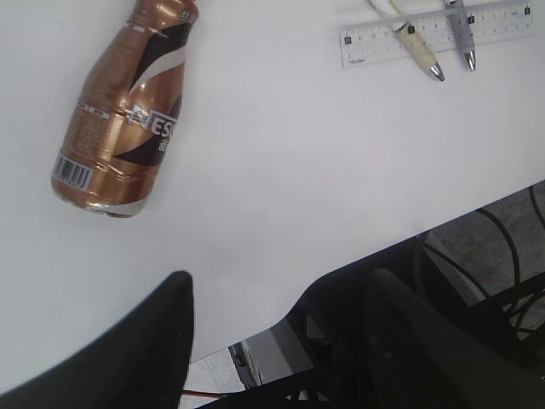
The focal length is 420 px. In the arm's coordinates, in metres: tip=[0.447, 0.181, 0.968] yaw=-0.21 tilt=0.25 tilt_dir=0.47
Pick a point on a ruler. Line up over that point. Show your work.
Ruler: at (368, 43)
Where the gripper would land: (224, 177)
Gap right in the image: about 0.111 m
Gap up in the image: about 0.100 m
Image right, in the arm's axes = (cos(yaw), sin(yaw)) = (cos(-0.21), sin(-0.21)) = (0.978, -0.208)
Image up, in the arm's axes = (-sin(yaw), cos(yaw)) = (0.208, 0.978)
Move = gap right * image right + gap up * image up = 0.111 * (0.978, -0.208) + 0.100 * (0.208, 0.978) = (0.129, 0.075) m
Goal = tip + move = (0.447, 0.181) + (0.129, 0.075) = (0.576, 0.256) m
Distance to move = sqrt(0.129^2 + 0.075^2) = 0.149 m
Lined up already (within 0.02 m)? 0.149 >= 0.02, so no
